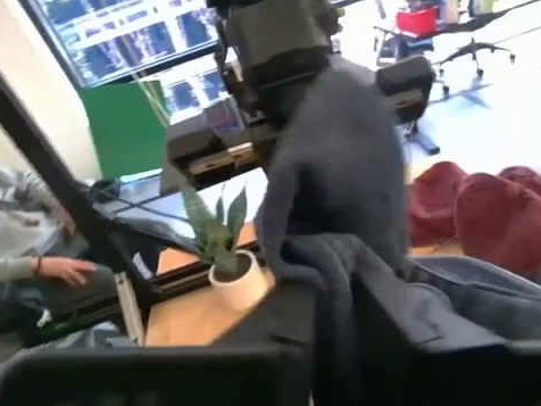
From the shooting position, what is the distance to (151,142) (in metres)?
3.474

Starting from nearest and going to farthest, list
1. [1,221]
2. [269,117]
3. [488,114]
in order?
[269,117] < [1,221] < [488,114]

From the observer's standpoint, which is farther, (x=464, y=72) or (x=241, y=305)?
(x=464, y=72)

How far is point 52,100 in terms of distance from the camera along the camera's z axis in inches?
128.99

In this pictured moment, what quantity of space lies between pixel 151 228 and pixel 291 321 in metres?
0.729

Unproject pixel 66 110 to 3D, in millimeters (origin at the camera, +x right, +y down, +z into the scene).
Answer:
(-1779, -808, 3378)

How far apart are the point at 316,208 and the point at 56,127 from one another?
12.173ft

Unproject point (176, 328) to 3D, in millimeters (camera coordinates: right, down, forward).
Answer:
(-188, 254, 764)

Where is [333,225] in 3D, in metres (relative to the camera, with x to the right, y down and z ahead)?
(0.020, 0.007, 0.113)

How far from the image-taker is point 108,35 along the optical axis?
11.172 feet

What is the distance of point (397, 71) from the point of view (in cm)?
23.6

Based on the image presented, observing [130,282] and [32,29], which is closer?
[130,282]

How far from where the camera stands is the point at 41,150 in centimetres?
63.4

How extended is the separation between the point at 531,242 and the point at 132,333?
72.2 centimetres

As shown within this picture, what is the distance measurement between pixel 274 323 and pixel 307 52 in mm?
178

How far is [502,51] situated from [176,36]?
305.2 centimetres

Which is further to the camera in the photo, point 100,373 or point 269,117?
point 269,117

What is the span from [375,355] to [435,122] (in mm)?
3383

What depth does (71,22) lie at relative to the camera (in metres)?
3.310

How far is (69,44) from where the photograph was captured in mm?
3390

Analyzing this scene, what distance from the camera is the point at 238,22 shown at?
20.6cm

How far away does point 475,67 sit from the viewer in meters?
3.427

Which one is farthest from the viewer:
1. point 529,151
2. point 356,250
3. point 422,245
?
point 529,151
